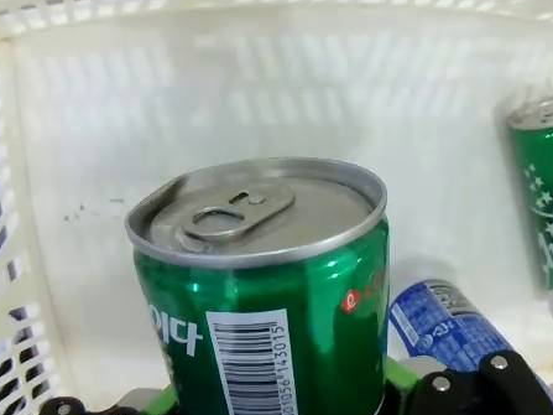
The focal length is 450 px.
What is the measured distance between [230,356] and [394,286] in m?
0.18

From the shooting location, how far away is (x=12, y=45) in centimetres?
19.1

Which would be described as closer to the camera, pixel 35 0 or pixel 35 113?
pixel 35 0

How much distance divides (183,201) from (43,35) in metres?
0.15

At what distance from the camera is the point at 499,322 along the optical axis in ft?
0.86

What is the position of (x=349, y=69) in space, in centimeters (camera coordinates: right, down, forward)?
(3.6, -6.8, 21.4)

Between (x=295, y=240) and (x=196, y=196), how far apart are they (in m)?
0.04

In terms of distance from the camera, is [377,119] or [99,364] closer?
[377,119]

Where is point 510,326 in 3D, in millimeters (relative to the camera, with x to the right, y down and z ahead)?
(156, 78, 263)

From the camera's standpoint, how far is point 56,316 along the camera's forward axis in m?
0.24

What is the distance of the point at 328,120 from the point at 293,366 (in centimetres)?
15.3

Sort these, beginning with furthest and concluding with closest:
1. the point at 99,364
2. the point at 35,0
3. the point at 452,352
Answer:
the point at 99,364, the point at 452,352, the point at 35,0

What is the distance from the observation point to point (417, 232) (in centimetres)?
24.0

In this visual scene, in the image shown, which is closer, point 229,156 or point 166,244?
point 166,244

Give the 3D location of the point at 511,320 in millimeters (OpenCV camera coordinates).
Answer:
(155, 73, 261)

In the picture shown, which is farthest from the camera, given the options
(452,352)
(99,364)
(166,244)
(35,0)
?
(99,364)

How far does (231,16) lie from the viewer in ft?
0.66

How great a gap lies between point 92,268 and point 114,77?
0.10 meters

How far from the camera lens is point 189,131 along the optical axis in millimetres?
217

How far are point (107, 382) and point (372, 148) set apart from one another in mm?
210

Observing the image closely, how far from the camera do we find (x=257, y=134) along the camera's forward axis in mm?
219

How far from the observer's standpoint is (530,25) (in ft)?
0.69

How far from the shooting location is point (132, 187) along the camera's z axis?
8.72 inches
